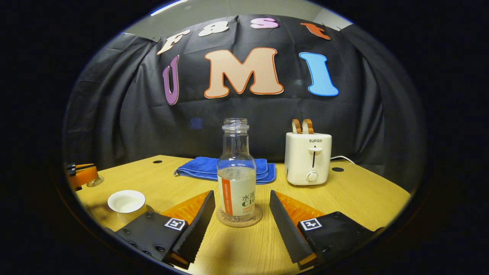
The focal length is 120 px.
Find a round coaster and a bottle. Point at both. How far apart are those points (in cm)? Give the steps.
Round coaster: at (228, 222), depth: about 17.0 cm
Bottle: at (237, 165), depth: about 16.3 cm
Difference across the image: about 12.9 cm
Depth difference = 17.0 - 16.3 = 0.7 cm
Straight-line distance = sqrt(difference across the image^2 + depth difference^2) = sqrt(12.9^2 + 0.7^2) = 12.9 cm
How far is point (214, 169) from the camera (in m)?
0.432
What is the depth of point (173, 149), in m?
0.647
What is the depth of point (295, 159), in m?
0.308
